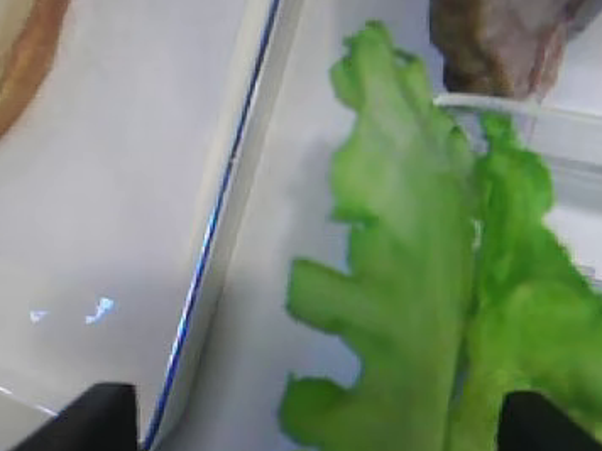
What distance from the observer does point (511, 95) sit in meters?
0.155

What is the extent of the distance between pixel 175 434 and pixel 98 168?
0.083m

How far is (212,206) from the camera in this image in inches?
9.20

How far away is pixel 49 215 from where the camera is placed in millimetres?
257

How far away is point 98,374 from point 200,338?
3.5 centimetres

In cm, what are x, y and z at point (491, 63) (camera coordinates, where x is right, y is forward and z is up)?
(3.4, 14.7, 2.9)

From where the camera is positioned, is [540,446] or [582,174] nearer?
[540,446]

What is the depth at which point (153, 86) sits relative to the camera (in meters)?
0.246

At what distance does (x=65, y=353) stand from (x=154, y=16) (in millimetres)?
104

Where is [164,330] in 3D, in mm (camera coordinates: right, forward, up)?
(-39, 236, -30)

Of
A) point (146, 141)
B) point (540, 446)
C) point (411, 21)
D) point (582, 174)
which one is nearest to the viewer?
point (540, 446)

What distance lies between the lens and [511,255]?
0.401ft

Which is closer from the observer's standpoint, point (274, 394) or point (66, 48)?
point (274, 394)

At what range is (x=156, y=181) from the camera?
0.242 meters

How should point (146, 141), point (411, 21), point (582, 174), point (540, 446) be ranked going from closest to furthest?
point (540, 446)
point (582, 174)
point (411, 21)
point (146, 141)

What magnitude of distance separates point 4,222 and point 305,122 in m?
0.105

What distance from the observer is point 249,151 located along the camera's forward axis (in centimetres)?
23.1

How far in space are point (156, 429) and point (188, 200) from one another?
0.065 metres

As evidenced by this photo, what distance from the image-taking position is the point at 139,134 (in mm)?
246

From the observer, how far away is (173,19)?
0.245 metres

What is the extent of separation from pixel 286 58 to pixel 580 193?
88 millimetres

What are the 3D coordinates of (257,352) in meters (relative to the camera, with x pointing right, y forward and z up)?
(-0.012, 0.226, -0.035)

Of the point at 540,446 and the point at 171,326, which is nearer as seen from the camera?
the point at 540,446
